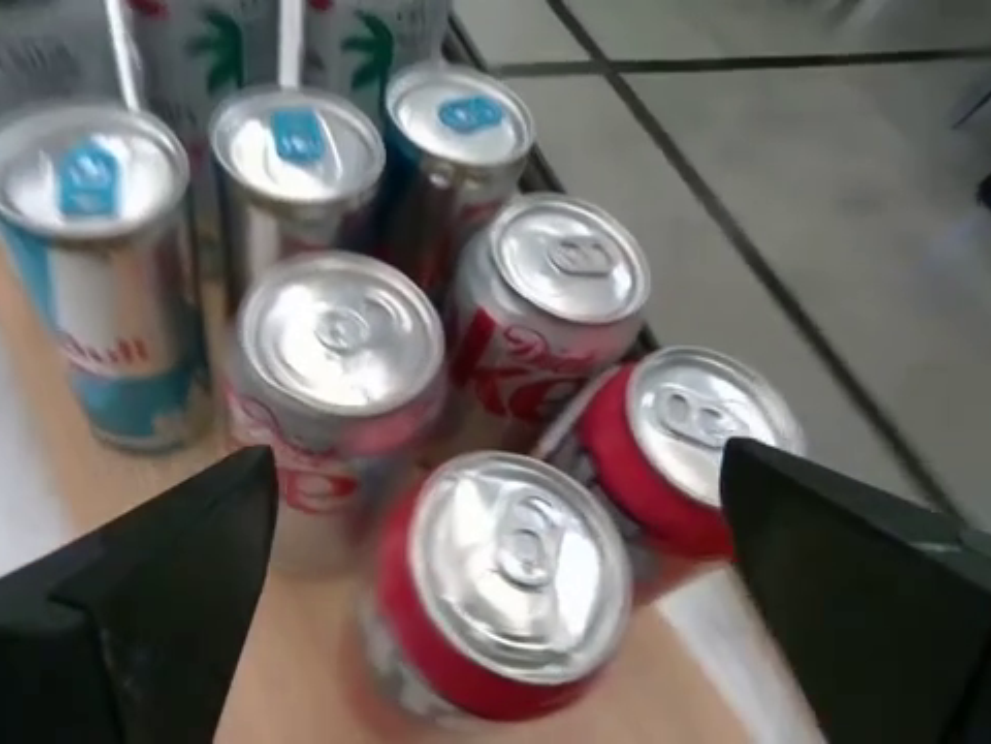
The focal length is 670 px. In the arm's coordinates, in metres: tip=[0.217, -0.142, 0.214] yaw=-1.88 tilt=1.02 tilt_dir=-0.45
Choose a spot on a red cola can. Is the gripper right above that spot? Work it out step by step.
Red cola can: pixel (498, 598)
Spot straight below the gripper: (420, 597)
Gap right in the image ≈ 0.017 m
Gap up in the image ≈ -0.001 m
Image right, in the arm's axes = (cos(yaw), sin(yaw)) = (cos(-1.88), sin(-1.88)) = (-0.304, -0.953)
Image up, in the arm's axes = (-sin(yaw), cos(yaw)) = (0.953, -0.304)
Move = gap right × image right + gap up × image up = 0.017 × (-0.304, -0.953) + (-0.001) × (0.953, -0.304) = (-0.006, -0.016) m
New position = tip + move = (0.217, -0.142) + (-0.006, -0.016) = (0.211, -0.158) m
Length of the move = √((-0.006)² + (-0.016)²) = 0.017 m
Lined up (within 0.02 m)? 0.017 < 0.02, so yes
